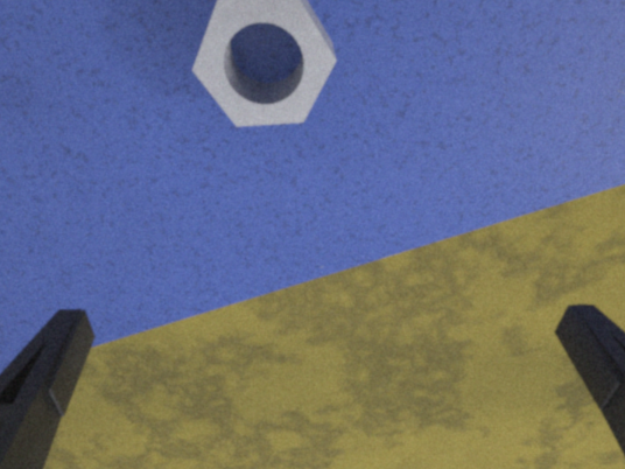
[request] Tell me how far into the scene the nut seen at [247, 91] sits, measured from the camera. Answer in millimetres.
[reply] roughly 156 millimetres
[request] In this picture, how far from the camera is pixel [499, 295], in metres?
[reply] roughly 0.236 metres
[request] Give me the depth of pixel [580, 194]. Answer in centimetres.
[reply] roughly 20.1 centimetres
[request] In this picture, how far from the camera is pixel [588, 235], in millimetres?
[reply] roughly 215 millimetres
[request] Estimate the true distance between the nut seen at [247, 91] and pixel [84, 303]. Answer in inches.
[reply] roughly 5.7 inches
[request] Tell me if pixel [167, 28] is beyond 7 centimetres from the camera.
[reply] yes
